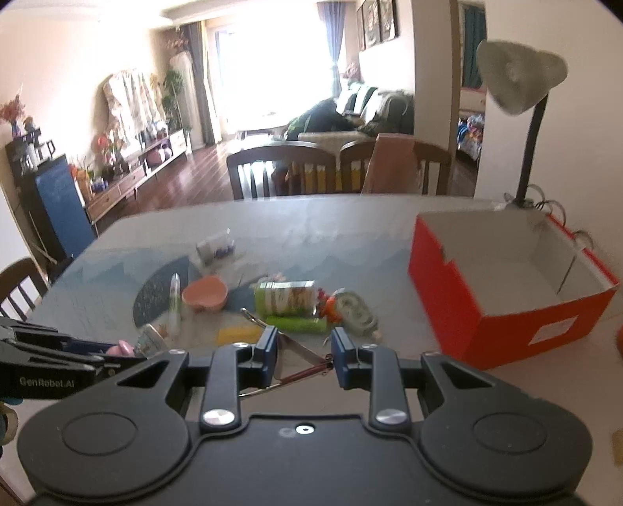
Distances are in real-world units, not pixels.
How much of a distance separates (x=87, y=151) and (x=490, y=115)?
131.69 inches

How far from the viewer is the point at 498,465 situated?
0.115 ft

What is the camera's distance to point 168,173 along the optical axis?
3.543 meters

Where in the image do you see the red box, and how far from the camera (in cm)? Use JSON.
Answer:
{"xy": [489, 323], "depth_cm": 23.2}

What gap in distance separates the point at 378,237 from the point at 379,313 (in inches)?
7.45

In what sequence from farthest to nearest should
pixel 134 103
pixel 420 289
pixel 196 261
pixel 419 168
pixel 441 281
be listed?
1. pixel 134 103
2. pixel 419 168
3. pixel 196 261
4. pixel 420 289
5. pixel 441 281

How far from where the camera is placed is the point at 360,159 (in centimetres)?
104.3

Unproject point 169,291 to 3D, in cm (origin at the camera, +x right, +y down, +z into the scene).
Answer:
(-23.6, 6.3, 44.6)

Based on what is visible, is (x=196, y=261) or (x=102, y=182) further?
(x=102, y=182)

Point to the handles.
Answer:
[304, 374]

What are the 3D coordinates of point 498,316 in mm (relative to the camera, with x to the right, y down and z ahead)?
(172, 57, 227)

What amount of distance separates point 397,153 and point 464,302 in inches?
34.38

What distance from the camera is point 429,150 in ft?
3.272

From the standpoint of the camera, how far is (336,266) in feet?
1.551

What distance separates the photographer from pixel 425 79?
1.650 meters

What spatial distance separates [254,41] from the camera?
12.087 ft

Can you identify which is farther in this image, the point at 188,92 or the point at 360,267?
the point at 188,92

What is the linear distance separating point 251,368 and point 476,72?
17.272ft

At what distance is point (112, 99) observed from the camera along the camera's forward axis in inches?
94.79
